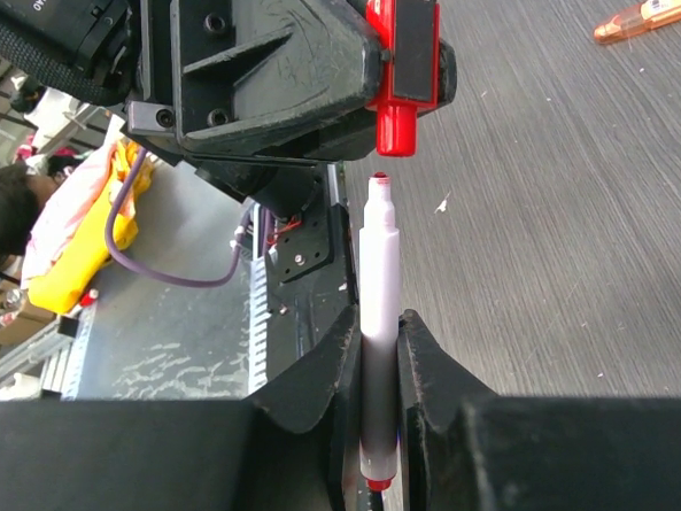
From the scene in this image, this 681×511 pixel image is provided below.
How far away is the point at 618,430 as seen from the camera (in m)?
0.031

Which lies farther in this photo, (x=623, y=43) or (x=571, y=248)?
(x=623, y=43)

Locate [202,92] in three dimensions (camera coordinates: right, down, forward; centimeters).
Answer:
(-4.1, -5.0, 15.6)

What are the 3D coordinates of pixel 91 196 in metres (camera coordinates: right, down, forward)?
(-0.389, -0.092, 0.817)

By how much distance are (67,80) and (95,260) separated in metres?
0.597

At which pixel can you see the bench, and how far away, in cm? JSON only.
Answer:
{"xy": [655, 265], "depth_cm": 29.7}

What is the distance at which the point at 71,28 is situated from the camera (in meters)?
0.217

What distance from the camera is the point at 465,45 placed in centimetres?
50.7

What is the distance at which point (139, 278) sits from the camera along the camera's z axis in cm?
73.6

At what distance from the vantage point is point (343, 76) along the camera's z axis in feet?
0.352

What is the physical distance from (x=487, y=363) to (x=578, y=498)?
33.4 cm

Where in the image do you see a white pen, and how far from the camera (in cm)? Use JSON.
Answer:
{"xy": [378, 265], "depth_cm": 10.9}

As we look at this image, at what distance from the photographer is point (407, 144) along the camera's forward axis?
0.109 m

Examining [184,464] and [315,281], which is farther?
[315,281]

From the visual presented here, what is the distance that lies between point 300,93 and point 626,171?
0.302m

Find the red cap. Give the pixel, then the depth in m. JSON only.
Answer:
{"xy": [399, 119], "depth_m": 0.108}

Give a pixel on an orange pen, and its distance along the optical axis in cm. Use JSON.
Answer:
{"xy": [665, 2], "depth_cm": 35.6}

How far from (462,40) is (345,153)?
0.424 m

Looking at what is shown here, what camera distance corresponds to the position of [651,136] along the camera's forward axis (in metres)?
0.334

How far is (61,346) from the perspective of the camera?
2.600ft

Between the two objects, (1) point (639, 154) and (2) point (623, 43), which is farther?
(2) point (623, 43)
